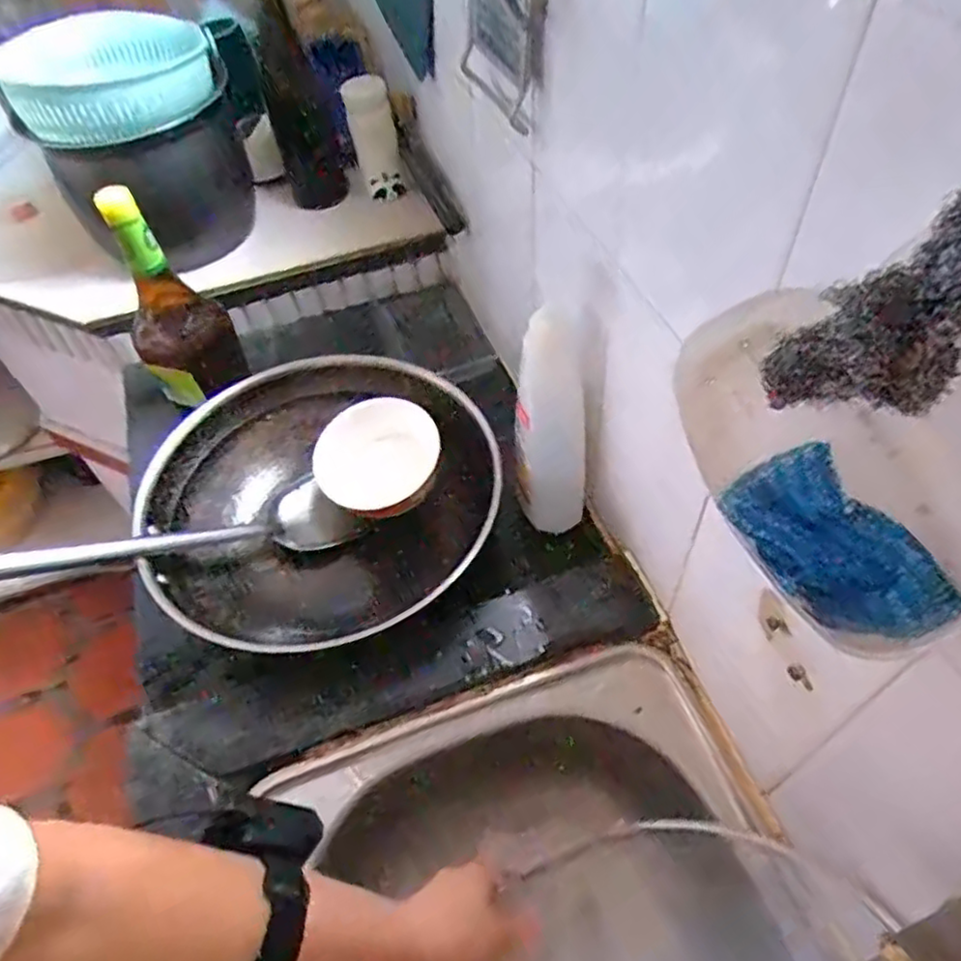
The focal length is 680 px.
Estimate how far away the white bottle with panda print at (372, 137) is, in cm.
83.9
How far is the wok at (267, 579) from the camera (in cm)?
64.4
